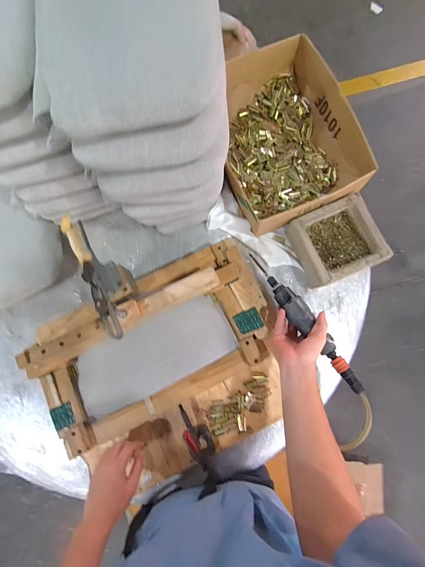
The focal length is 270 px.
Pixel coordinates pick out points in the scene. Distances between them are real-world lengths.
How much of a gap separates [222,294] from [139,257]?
0.813 feet

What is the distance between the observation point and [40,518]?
59.36 inches

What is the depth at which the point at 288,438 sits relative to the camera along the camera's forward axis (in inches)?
17.26

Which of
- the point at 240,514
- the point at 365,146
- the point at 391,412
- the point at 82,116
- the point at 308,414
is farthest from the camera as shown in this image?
the point at 391,412

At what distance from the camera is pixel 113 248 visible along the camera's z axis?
701mm

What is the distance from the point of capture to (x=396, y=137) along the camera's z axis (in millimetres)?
1708

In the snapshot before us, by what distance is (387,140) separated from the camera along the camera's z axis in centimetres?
174.4

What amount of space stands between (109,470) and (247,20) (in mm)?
2397

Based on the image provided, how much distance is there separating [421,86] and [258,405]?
211.4cm

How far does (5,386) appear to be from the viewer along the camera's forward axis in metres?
0.669

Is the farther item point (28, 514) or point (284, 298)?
point (28, 514)

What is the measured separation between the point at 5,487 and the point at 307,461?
185.6 centimetres

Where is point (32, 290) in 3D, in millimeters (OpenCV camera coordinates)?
(-454, 18, 674)

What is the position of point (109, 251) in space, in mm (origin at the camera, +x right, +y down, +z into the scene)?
(-267, -83, 698)

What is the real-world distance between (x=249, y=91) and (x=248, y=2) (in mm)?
1551

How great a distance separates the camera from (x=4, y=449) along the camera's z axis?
0.651 m

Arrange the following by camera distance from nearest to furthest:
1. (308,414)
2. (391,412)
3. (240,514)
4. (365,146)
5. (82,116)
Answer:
1. (82,116)
2. (240,514)
3. (308,414)
4. (365,146)
5. (391,412)

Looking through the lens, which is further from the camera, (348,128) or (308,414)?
(348,128)

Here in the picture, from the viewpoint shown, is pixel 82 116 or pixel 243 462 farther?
pixel 243 462

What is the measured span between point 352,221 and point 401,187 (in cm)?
149.0

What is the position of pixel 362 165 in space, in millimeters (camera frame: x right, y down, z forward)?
(333, -263, 597)

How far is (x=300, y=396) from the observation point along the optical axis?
45.2cm

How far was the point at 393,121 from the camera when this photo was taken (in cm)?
170.3
